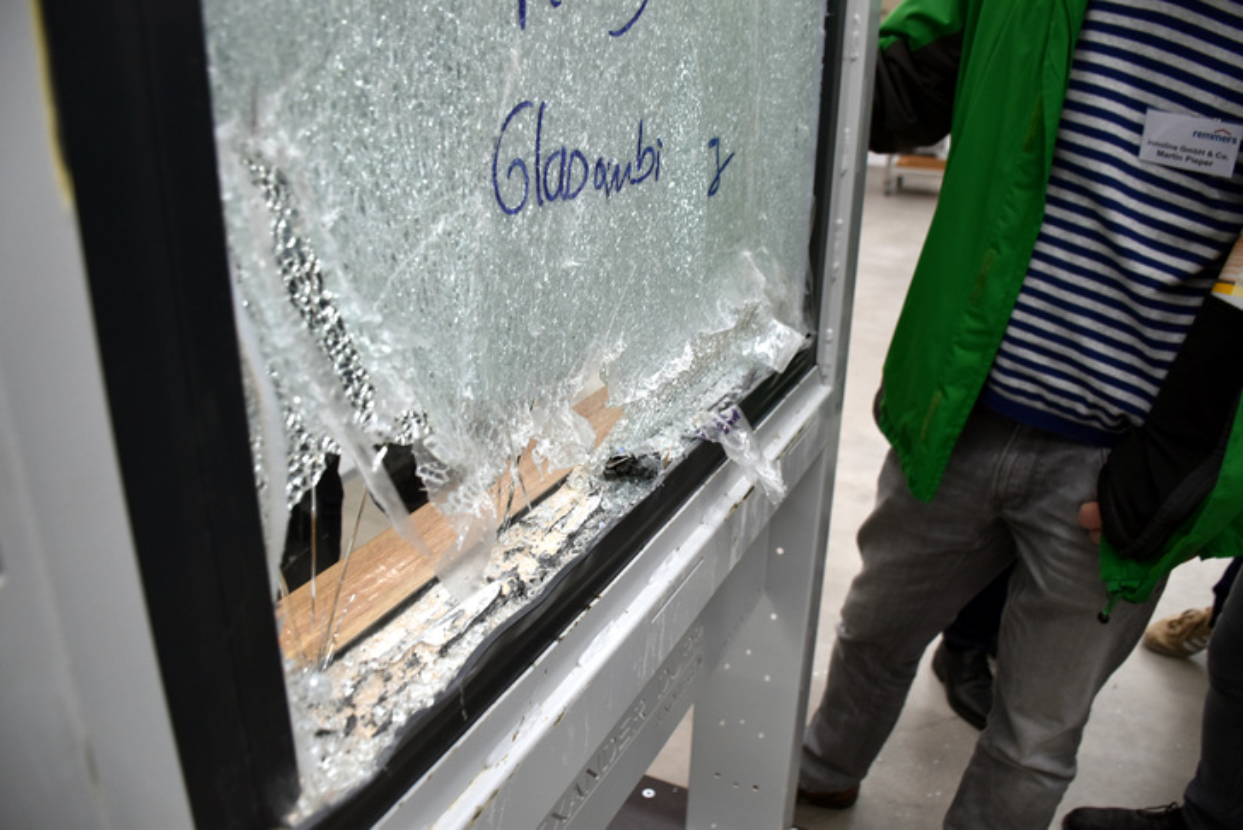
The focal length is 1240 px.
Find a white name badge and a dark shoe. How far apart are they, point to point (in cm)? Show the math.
White name badge: pixel (1190, 142), depth ≈ 108.2 cm
Dark shoe: pixel (965, 682), depth ≈ 175.2 cm
Difference across the image ≈ 61.6 cm
Depth difference = 175.2 − 108.2 = 67.0 cm
Total distance = √(difference across the image² + depth difference²) = √(61.6² + 67.0²) = 91.0 cm
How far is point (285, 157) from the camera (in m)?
0.62
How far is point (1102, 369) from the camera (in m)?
1.16
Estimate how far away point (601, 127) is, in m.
0.77
